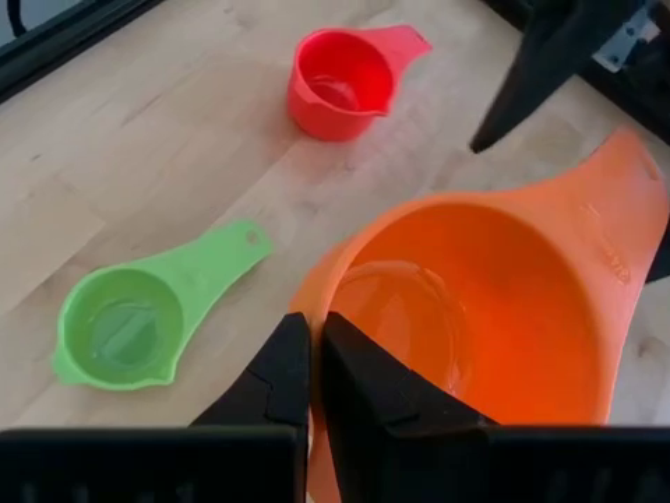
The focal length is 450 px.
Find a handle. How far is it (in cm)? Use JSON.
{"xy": [397, 41], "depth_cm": 33.7}
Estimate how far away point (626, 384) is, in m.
0.322
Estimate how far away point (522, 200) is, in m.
0.125
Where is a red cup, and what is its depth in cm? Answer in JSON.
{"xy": [351, 62], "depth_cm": 33.0}
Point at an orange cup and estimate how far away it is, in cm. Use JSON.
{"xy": [486, 280], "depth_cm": 13.9}
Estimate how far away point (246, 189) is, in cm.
30.9
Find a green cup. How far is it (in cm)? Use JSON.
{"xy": [136, 308], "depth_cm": 25.4}
